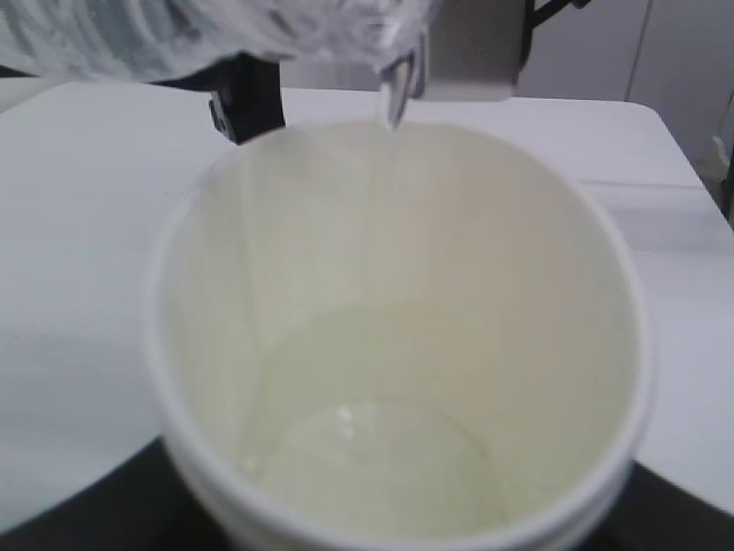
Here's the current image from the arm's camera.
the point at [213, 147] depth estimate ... 455 mm
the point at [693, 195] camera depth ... 374 mm
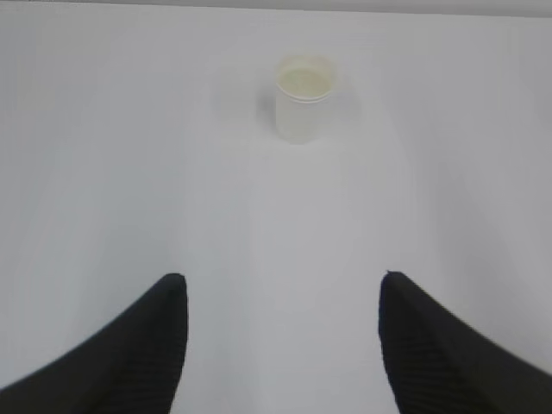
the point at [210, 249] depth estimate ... 428 mm
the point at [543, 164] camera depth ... 525 mm
